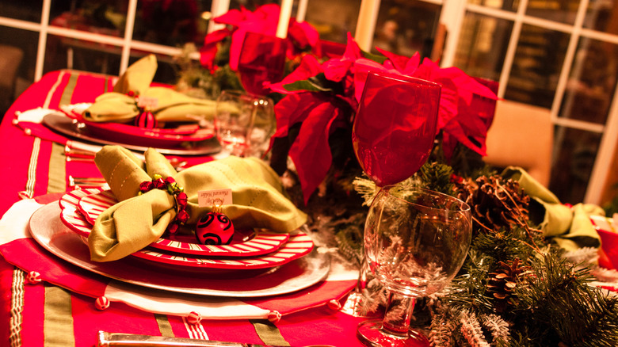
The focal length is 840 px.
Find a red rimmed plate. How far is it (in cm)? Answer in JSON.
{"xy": [177, 246], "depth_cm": 87.5}
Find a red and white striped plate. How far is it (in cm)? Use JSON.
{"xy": [188, 260], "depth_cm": 86.1}
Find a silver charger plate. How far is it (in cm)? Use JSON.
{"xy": [171, 275], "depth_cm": 88.5}
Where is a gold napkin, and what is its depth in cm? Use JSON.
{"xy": [159, 204], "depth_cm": 90.1}
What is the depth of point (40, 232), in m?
0.90
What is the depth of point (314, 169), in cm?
110.0
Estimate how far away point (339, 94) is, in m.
1.14
